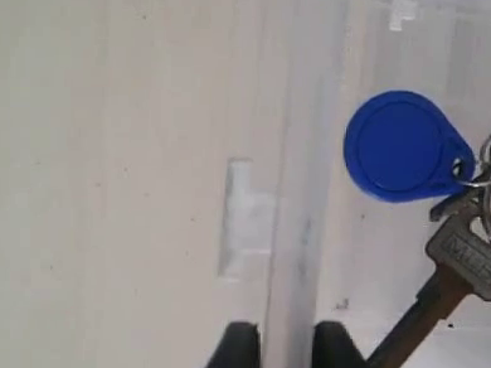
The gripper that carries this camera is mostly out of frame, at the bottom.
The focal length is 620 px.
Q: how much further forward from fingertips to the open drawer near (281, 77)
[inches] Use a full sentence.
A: Along the gripper's pointing direction, the open drawer near (281, 77) lies ahead of the fingertips by 8.7in.
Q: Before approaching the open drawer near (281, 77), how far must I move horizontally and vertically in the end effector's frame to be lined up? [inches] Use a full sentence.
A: To center the open drawer near (281, 77) on the tool axis, the gripper moves 0.1in to the left and 0.8in up.
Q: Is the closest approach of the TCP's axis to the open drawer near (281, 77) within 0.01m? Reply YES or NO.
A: NO
